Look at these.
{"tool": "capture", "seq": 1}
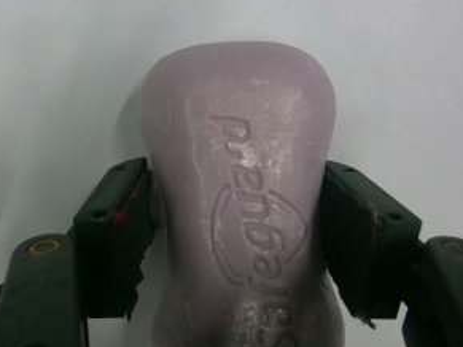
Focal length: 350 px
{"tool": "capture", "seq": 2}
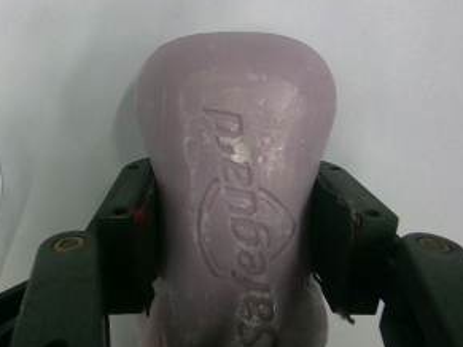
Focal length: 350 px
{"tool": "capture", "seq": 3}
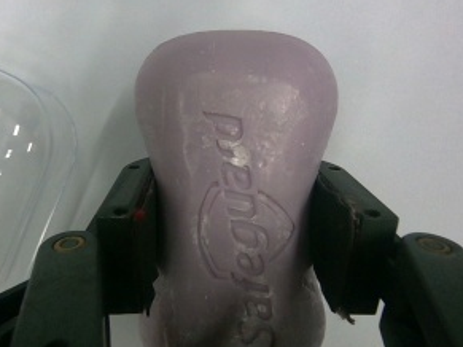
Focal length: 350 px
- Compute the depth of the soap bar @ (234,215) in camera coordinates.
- 0.079 meters
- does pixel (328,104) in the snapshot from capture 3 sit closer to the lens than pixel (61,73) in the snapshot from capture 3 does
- yes
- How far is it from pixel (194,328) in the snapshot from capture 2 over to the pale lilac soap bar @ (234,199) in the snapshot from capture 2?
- 0.033 meters
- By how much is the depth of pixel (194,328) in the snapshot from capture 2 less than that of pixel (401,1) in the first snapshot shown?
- 0.040 meters
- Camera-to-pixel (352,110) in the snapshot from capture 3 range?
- 0.132 meters
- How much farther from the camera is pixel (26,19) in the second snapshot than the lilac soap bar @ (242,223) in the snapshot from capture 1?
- 0.024 meters
